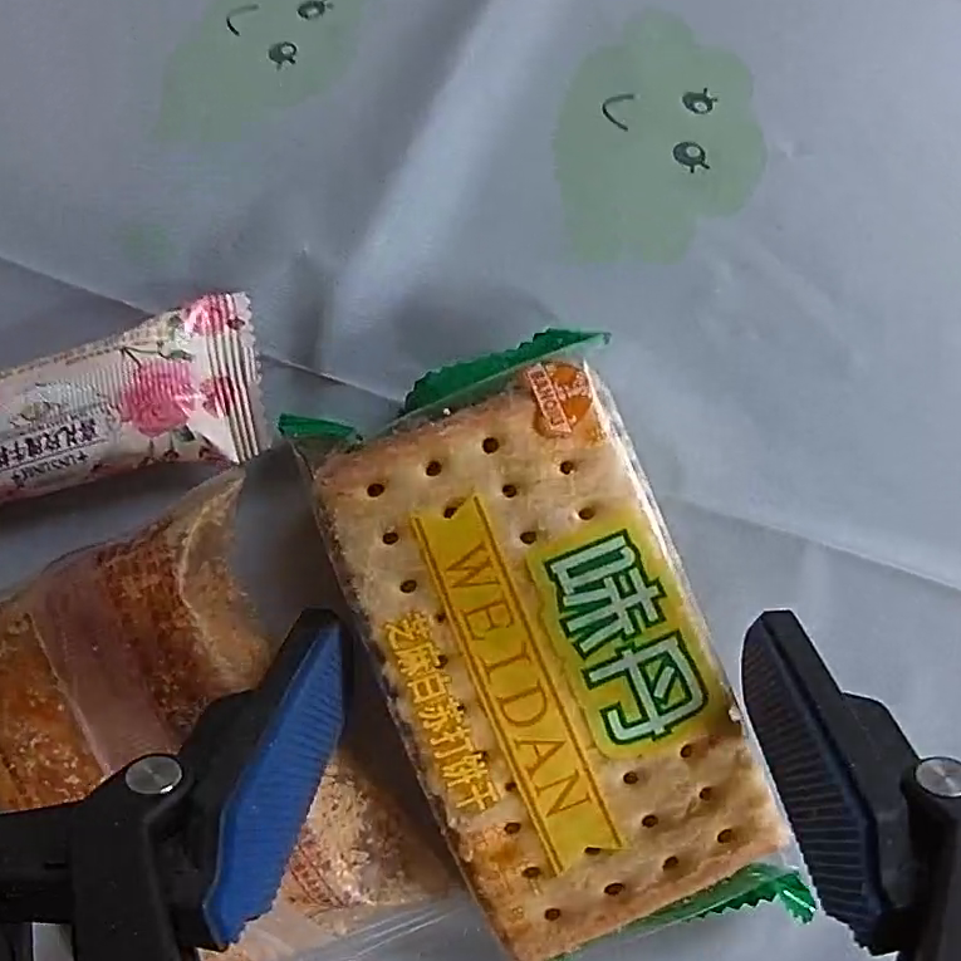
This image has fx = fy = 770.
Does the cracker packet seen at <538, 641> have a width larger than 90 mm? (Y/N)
N
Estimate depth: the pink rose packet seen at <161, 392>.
121 mm
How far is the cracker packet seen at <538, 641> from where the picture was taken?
109 mm
